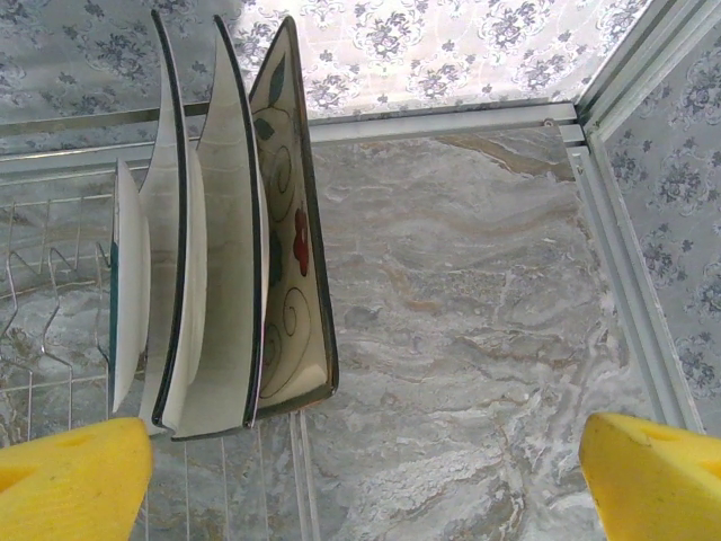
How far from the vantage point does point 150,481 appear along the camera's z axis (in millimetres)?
362

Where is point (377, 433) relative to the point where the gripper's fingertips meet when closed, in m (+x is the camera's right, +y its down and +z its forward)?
(0.013, 0.105, 0.287)

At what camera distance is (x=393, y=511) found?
36.1 centimetres

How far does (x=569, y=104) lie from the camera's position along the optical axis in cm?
51.5

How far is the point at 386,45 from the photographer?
0.40 metres

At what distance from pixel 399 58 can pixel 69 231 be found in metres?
0.36

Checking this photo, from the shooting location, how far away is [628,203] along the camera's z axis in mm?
505

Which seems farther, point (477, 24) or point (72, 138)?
point (72, 138)

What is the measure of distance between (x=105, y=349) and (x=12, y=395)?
0.08 meters

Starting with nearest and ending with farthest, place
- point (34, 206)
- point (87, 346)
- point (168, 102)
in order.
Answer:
1. point (168, 102)
2. point (87, 346)
3. point (34, 206)

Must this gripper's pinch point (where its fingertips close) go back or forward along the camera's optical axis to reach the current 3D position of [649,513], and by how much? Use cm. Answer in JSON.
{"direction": "back", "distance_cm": 2.0}

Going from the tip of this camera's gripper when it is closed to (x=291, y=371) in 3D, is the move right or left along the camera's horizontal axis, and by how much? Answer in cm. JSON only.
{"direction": "left", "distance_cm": 3.9}

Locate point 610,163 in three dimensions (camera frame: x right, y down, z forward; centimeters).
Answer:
(28.8, -12.5, 50.8)

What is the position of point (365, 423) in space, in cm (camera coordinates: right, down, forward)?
(0.3, 13.2, 38.2)

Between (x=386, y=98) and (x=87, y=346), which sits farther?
(x=386, y=98)

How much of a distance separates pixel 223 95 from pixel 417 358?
27.0 cm

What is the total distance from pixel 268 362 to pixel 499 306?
238mm

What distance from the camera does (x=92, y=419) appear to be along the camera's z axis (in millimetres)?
375

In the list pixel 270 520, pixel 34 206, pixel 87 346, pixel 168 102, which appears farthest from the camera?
pixel 34 206

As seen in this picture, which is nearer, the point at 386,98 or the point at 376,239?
the point at 376,239

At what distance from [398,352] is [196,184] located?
24.5 centimetres

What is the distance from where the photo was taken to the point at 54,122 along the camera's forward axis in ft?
1.40

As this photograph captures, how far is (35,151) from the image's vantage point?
461 mm

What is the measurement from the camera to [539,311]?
0.42m

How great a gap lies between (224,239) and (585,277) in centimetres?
35.9

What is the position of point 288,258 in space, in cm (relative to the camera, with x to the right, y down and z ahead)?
(-4.2, -0.7, 25.4)

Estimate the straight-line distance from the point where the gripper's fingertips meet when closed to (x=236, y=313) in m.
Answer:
0.12
